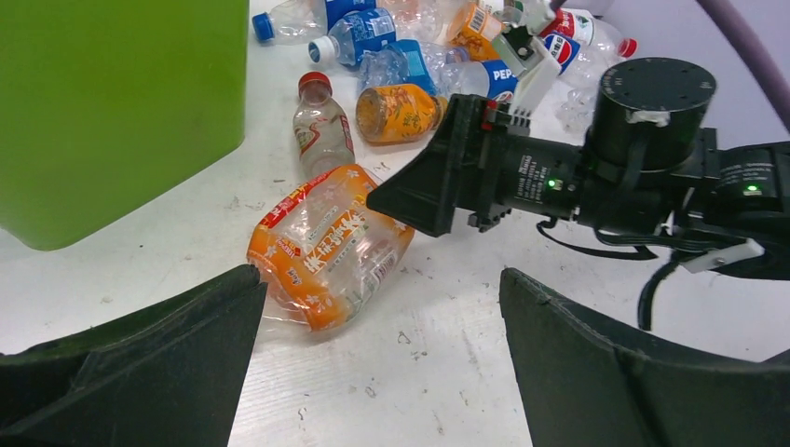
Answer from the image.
Query: If the photo is rotated 90 degrees clockwise, which ends up farther left: the crushed orange-labelled bottle seen at [327, 246] or the orange bottle seen at [399, 112]?
Result: the crushed orange-labelled bottle
Query: Could the gripper sweep through the whole right half of the photo and hit the part of the tall lime-green plastic bin seen at [122, 69]?
Result: no
Query: Imagine wiping the image blank with a sideways stroke beginning at the left border. Does the tall lime-green plastic bin seen at [122, 69] vanish ahead of the centre point?
Result: yes
Query: When laying out callouts, which side of the crushed orange-labelled bottle seen at [327, 246], left or right, is nearer the gripper?
Result: right
